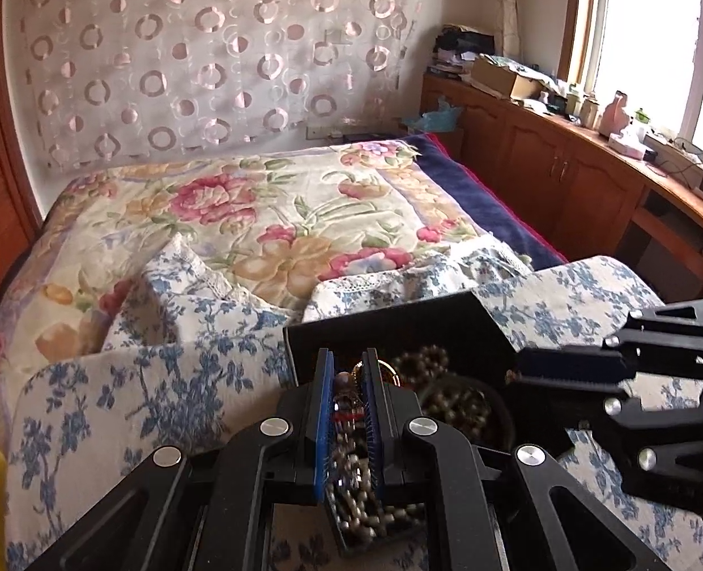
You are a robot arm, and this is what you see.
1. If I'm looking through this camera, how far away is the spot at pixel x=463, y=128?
Roughly 173.4 centimeters.
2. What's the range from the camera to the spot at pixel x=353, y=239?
Roughly 84.2 centimeters.
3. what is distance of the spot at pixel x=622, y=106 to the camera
Roughly 102.8 centimeters.
